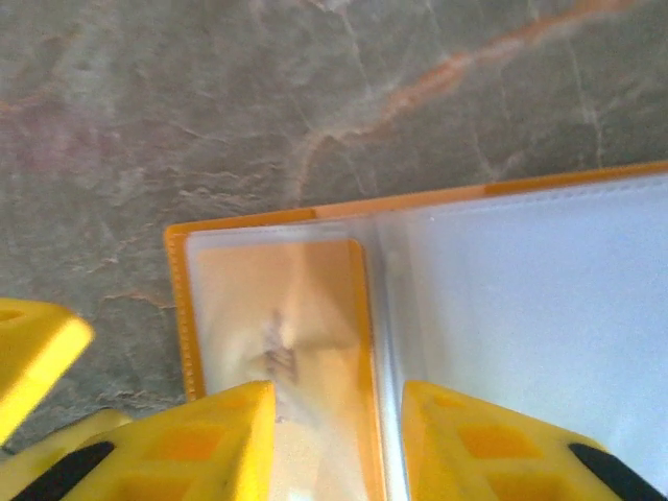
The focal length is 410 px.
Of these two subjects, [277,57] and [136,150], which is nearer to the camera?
[277,57]

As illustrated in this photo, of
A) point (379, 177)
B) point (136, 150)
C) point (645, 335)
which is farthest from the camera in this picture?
point (136, 150)

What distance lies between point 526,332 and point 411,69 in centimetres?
6.4

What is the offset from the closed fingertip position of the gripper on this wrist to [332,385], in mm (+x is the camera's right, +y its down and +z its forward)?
(-2, 1, 13)

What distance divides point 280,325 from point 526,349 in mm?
61

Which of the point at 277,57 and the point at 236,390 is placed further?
the point at 277,57

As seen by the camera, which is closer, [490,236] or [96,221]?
[490,236]

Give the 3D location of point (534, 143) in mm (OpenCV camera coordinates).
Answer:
(41, -22, 84)

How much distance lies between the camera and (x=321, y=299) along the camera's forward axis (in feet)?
0.344

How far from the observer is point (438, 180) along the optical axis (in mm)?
95

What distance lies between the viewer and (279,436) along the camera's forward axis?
0.118 m

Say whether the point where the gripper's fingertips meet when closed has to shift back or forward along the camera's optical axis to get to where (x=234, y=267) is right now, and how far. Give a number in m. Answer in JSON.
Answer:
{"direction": "forward", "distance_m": 0.025}

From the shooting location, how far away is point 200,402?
3.07 inches

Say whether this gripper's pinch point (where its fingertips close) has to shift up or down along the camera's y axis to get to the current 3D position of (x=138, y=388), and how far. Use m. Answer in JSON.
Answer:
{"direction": "down", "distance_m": 0.023}

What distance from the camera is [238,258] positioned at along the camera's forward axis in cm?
11.8

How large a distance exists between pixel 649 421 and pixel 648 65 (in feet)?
0.215

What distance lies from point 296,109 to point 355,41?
2.3cm

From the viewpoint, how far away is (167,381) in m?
0.155

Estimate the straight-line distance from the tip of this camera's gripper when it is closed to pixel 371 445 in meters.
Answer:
0.022

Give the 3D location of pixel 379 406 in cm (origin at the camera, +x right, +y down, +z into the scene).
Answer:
(1.0, 4.0, 10.2)

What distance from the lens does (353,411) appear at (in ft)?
0.345

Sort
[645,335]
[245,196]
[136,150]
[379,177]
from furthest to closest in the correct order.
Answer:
[136,150] > [245,196] > [379,177] > [645,335]

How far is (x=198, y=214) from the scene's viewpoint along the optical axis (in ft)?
0.439

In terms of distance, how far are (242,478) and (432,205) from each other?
0.220ft

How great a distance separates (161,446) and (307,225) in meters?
0.060

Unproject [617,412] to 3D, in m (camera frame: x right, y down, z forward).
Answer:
(0.054, 0.032, 0.078)

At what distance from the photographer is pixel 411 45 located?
0.093 metres
